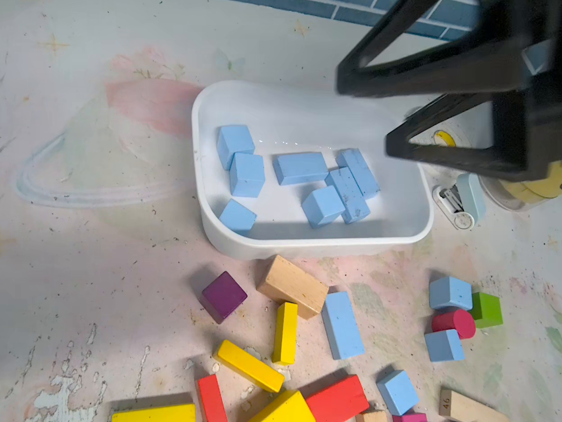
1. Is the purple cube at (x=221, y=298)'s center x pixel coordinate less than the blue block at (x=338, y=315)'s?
yes
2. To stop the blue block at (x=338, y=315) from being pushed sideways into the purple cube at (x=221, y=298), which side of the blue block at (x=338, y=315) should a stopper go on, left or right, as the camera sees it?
left
